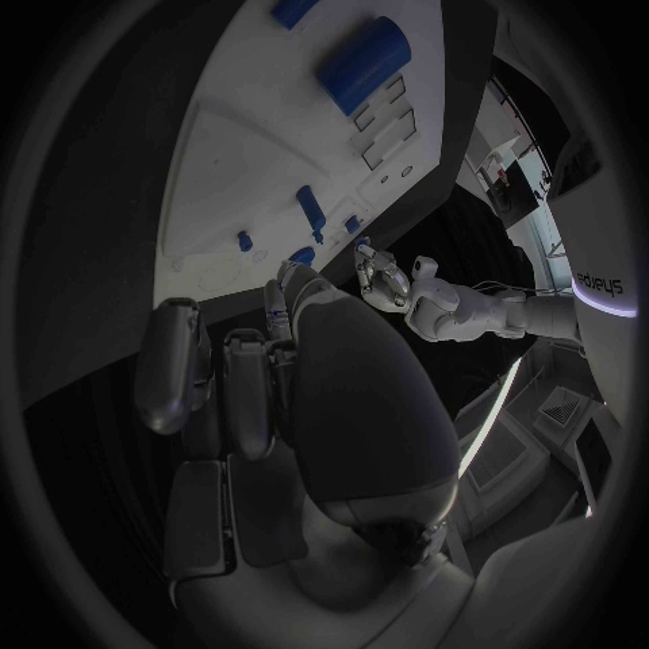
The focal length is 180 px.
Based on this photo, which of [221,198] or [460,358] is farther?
[460,358]

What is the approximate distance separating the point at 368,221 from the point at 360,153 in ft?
0.738

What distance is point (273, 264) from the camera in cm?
30.2

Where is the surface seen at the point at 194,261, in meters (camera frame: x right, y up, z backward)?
(-0.142, 0.056, -0.172)

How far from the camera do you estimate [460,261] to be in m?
1.006

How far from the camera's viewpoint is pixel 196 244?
0.137 metres

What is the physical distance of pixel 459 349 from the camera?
100.3cm

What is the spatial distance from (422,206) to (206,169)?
1.920 feet

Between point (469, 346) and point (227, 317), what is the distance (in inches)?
54.23

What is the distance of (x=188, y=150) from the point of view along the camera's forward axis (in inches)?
2.85

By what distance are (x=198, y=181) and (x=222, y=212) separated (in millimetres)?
38

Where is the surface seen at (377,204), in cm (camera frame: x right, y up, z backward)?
(11.0, 18.0, -30.6)

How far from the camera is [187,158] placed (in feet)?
0.248

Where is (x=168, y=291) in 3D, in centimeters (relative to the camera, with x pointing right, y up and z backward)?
(-18.6, 3.2, -17.5)

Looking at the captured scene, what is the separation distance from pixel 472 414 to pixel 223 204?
2975mm

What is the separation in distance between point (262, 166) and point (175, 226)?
79 millimetres

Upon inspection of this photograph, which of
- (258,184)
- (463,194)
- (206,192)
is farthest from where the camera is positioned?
(463,194)

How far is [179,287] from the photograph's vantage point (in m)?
0.185

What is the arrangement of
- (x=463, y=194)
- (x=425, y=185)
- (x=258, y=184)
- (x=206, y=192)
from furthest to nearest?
(x=463, y=194), (x=425, y=185), (x=258, y=184), (x=206, y=192)

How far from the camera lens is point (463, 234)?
0.996 metres

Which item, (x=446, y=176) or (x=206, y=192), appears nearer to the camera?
(x=206, y=192)

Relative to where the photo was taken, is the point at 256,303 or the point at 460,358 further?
the point at 460,358

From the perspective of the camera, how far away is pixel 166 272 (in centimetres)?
15.2
